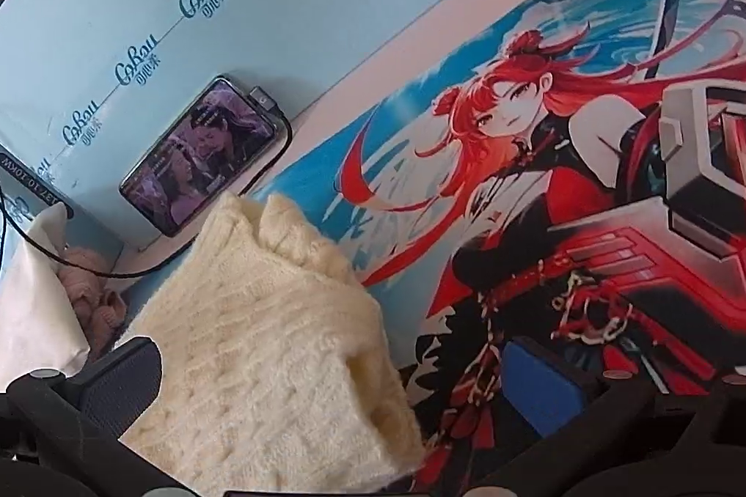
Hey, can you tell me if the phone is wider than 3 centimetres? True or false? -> true
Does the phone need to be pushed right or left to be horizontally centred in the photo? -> right
